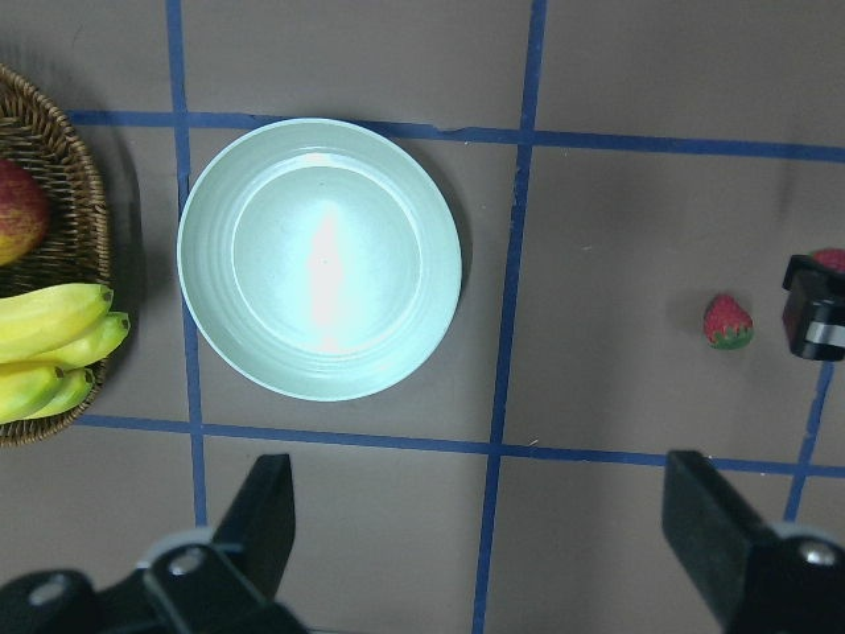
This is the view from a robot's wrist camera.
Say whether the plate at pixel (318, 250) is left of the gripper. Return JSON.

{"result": true}

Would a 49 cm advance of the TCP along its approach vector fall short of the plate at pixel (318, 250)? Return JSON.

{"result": false}

